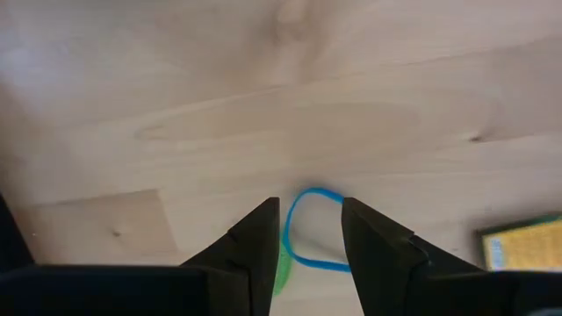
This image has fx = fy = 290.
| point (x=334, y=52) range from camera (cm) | 14.7 |
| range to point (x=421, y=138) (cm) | 15.6 |
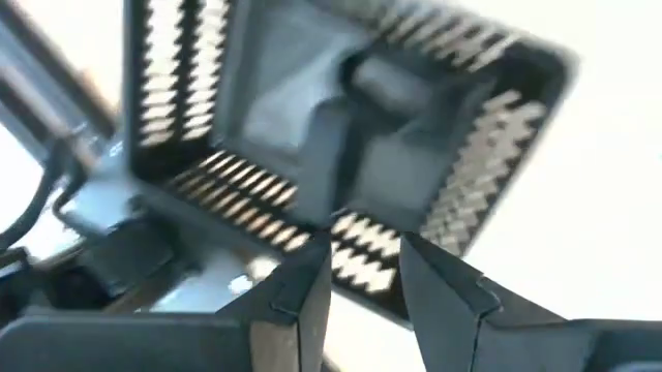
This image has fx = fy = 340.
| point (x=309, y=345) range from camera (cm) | 6.7 |
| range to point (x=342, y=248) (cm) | 16.0 |
